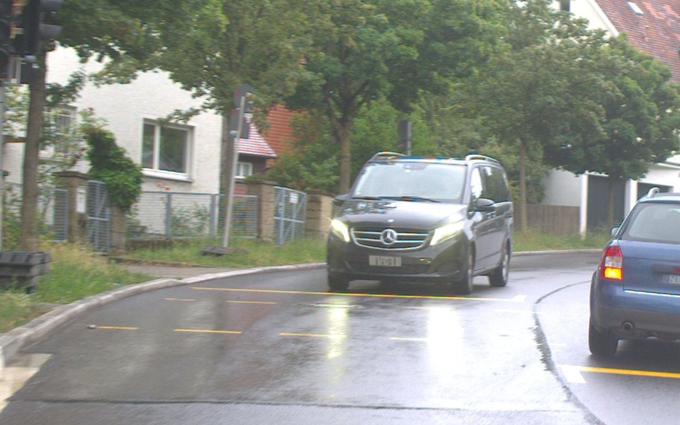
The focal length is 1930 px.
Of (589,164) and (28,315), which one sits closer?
(28,315)

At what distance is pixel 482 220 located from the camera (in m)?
25.2

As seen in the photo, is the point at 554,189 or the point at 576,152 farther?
the point at 554,189

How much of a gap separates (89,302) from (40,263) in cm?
82

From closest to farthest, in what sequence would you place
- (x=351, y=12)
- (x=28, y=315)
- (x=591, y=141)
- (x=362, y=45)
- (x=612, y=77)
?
(x=28, y=315), (x=351, y=12), (x=362, y=45), (x=612, y=77), (x=591, y=141)

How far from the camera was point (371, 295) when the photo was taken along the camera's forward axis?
76.2ft

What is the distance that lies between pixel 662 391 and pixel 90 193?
22.5 meters

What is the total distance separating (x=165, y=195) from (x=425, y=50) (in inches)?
343

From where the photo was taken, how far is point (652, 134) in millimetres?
52710

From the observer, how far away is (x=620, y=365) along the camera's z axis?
15645 mm

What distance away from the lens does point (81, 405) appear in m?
11.7

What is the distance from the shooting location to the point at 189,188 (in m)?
43.6

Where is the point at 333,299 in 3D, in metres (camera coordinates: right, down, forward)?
(-0.07, 0.98, 21.68)

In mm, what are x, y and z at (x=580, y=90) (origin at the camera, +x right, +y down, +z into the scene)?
(6123, -3080, 49015)

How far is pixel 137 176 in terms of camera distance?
3654 centimetres

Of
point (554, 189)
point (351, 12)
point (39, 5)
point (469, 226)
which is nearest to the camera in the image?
point (39, 5)

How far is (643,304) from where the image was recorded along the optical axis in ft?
49.0

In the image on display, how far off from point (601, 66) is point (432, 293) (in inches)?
1021

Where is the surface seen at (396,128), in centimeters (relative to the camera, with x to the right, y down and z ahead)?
(148, -219, 5042)

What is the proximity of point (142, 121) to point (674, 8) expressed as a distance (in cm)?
3722

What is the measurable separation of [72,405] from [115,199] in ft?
82.1

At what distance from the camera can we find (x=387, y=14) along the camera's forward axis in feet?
123

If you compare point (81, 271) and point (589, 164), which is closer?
point (81, 271)
